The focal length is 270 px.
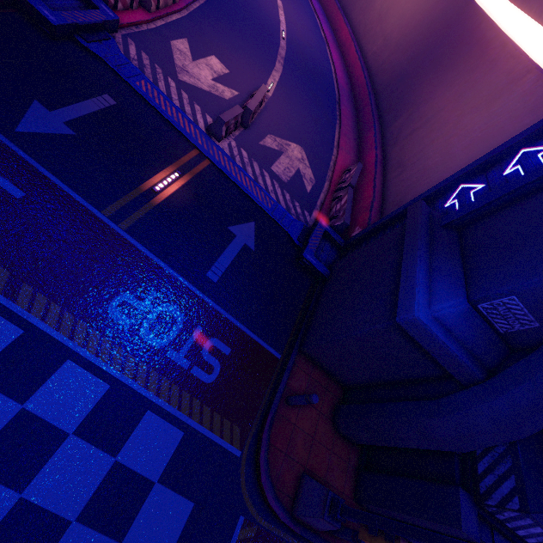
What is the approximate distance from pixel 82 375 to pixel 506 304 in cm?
809

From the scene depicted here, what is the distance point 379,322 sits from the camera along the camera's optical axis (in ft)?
20.6

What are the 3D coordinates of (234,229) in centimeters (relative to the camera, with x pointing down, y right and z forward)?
(-135, -122, 893)

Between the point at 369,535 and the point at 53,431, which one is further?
the point at 369,535

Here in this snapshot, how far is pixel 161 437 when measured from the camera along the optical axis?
5591 millimetres

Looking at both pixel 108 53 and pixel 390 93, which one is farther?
pixel 390 93

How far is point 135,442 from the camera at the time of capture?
210 inches

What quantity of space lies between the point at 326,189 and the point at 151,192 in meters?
8.44

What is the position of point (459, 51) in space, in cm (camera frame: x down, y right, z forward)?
(-1145, 980, 1435)

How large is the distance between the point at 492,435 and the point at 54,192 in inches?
416

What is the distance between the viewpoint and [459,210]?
7020 millimetres

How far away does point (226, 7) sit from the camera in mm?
14995

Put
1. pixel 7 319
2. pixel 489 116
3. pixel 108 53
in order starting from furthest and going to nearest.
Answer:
1. pixel 489 116
2. pixel 108 53
3. pixel 7 319

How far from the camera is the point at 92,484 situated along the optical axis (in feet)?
15.6

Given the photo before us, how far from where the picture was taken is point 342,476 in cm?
742

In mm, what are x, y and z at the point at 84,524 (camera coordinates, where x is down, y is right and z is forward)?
(4166, -3075, 4524)

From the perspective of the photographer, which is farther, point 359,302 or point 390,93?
point 390,93

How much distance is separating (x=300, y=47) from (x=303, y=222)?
51.2 ft

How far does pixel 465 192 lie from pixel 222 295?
7399mm

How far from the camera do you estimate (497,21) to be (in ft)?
44.4

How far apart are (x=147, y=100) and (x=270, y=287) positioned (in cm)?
727

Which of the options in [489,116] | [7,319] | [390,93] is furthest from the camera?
[390,93]

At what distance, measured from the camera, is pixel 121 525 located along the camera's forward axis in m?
4.77
